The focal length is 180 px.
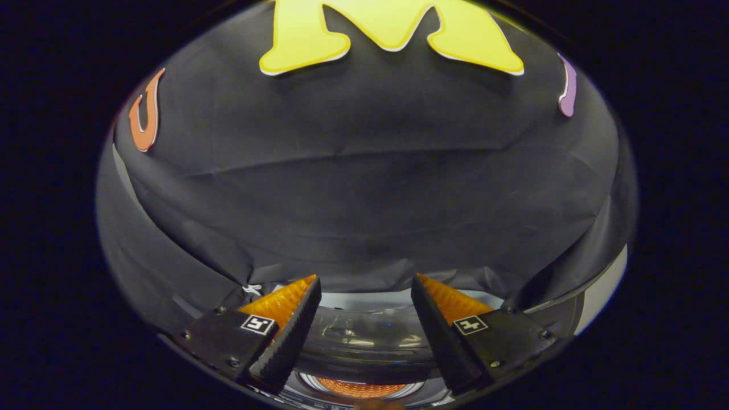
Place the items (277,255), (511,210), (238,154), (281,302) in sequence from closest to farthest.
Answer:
(281,302), (238,154), (511,210), (277,255)

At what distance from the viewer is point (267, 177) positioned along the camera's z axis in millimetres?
328

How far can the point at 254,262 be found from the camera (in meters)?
0.811

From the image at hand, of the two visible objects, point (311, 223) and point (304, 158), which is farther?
point (311, 223)

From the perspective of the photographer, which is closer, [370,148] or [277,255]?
[370,148]

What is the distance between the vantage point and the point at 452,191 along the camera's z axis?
1.198ft

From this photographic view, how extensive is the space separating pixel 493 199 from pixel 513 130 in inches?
8.61

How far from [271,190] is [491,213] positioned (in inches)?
22.55

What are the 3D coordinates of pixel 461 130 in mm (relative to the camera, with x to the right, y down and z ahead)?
(145, -140, 241)

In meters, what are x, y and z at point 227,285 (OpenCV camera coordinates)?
(-0.812, 0.511, 0.705)

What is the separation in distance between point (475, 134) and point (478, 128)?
0.045ft

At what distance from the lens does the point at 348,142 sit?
0.268 metres

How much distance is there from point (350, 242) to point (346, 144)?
385mm

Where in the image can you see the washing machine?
(364,336)

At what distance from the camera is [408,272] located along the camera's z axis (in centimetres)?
83.8

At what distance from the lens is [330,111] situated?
22.1cm

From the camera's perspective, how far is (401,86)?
0.189 meters

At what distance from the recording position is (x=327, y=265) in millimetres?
774
